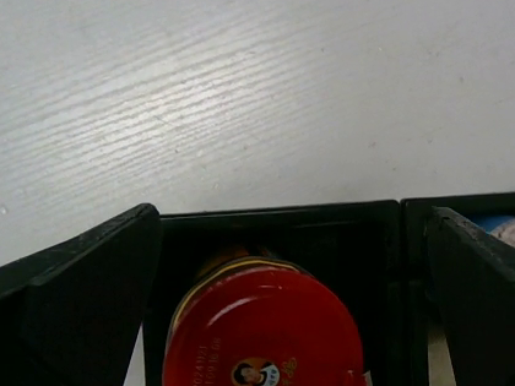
1. how much distance between gripper fingers and the red cap
4.9 cm
